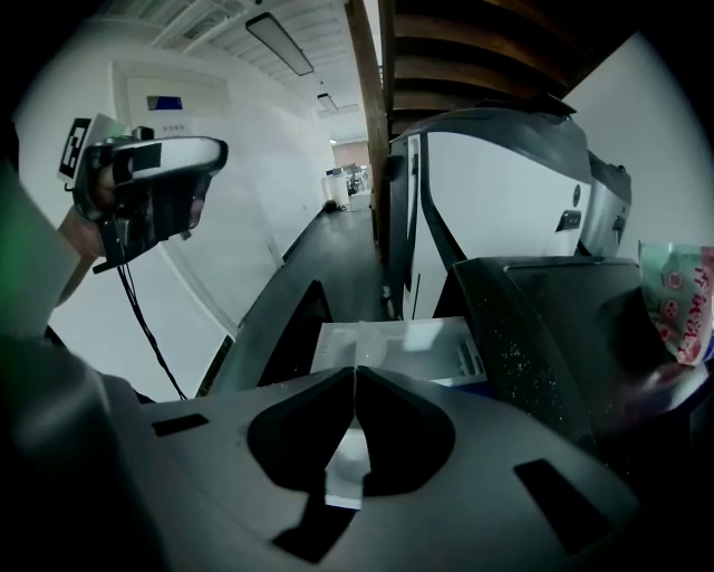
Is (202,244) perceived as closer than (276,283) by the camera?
Yes

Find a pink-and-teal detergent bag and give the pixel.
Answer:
(674, 301)

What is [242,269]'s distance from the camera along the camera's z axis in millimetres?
1415

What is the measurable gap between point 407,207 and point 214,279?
4.654ft

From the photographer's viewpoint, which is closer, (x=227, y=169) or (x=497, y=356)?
(x=497, y=356)

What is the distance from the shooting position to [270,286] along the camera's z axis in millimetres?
1733

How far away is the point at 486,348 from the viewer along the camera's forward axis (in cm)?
9.0

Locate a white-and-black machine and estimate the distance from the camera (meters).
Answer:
(491, 184), 0.245 meters

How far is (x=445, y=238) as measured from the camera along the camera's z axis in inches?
15.72

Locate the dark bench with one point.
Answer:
(558, 325)

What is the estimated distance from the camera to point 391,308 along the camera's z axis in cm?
111.0

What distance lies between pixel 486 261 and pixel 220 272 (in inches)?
62.88

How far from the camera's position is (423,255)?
0.52 m

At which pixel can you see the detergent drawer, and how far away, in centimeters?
(415, 342), 17.3 centimeters

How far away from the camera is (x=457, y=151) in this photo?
0.884ft

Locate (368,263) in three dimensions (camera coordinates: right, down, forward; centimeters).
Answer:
(15.6, -23.4, 180.7)

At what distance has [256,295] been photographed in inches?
61.98

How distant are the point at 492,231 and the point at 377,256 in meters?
1.61

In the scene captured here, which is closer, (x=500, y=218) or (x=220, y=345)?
(x=500, y=218)

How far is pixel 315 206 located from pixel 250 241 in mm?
2071

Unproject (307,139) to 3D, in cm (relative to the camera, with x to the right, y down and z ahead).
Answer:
(-93.4, -290.4, 268.1)
